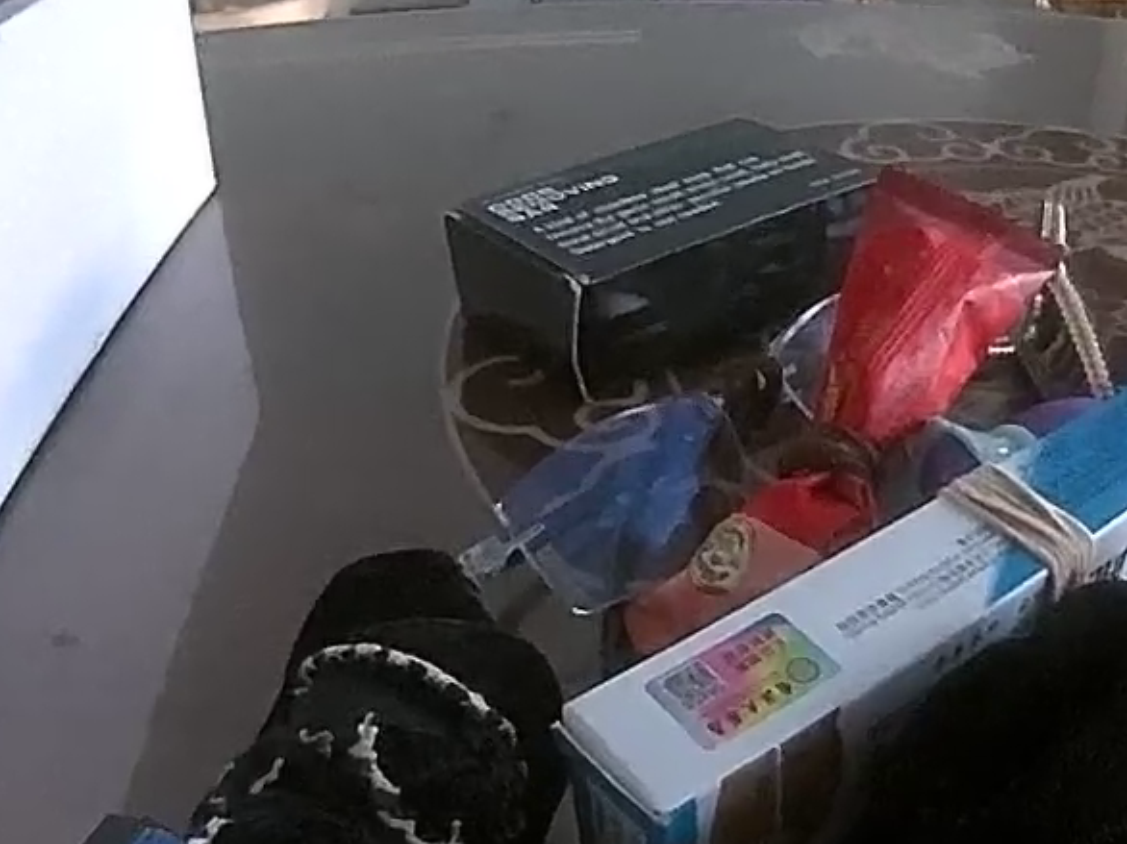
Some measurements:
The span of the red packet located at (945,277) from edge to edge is 2.8 centimetres.
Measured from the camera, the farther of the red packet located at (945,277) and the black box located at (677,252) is the black box.
